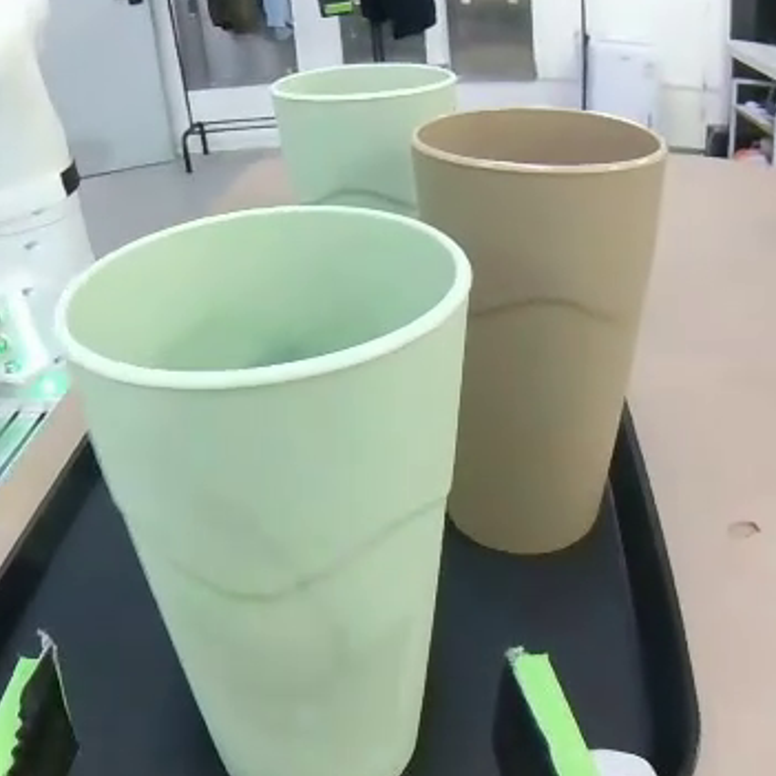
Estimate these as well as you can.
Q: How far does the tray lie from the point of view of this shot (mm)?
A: 278
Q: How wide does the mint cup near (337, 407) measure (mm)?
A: 72
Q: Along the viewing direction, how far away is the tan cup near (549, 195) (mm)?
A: 213
